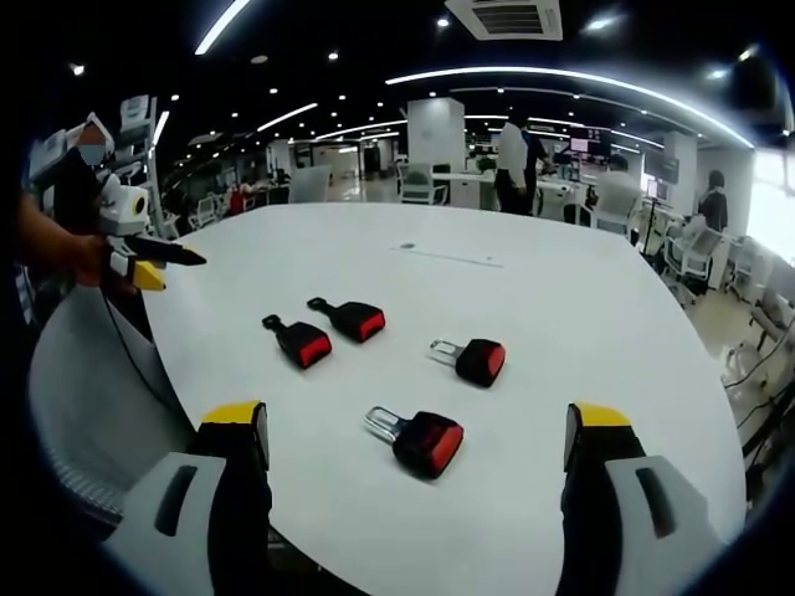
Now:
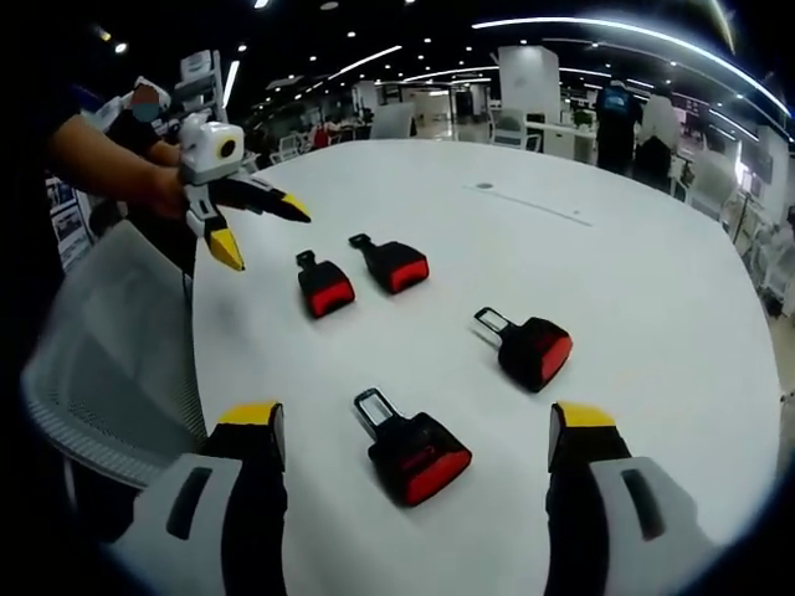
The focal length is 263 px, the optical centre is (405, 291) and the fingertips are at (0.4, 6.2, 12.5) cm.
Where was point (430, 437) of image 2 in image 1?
[434, 422]
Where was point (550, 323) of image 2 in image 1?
[486, 340]
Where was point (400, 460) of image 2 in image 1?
[420, 439]
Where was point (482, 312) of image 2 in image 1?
[435, 343]
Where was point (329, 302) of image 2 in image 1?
[313, 354]
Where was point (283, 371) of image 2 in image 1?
[291, 411]
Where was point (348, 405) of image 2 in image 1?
[360, 424]
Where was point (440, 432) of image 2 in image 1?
[440, 419]
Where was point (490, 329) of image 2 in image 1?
[444, 354]
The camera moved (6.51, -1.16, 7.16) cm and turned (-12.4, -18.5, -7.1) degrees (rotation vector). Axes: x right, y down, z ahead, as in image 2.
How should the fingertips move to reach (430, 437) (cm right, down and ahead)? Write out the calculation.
Same point in image 1: (434, 422)
Lens distortion: noticeable, but triangulation still works here
With the camera's turn undone = (434, 422) rotated by (12.4, 18.5, 7.1) degrees = (506, 372)
Shift in x = 506 − 430 = 76 px
Pixels from centre = 506 − 405 = 101 px
Depth = (focal length × move right − pixels from centre × move ahead) ÷ shift = (263 × 6.51 − 101 × 7.16) ÷ 76 = (1712.13 − 723.16) ÷ 76 = 988.97 ÷ 76 = 13.0 cm
Right of the camera ≈ 1.4 cm
Down from the camera ≈ 8.2 cm
From the fingertips = (right, down, depth) − fingertips = (1.4, 8.2, 13.0) − (0.4, 6.2, 12.5) = (1.0, 2.0, 0.5) cm
Is that point where the fingertips would close? no
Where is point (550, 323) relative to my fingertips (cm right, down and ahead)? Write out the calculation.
Same point in image 1: (486, 340)
Lens distortion: too large to triangulate
Estimated depth ≈ 19.0 cm
Right of the camera ≈ 11.9 cm
Down from the camera ≈ 2.6 cm
From the fingertips = (right, down, depth) − fingertips = (11.9, 2.6, 19.0) − (0.4, 6.2, 12.5) = (11.5, -3.6, 6.5) cm
Is that point where the fingertips would close? no
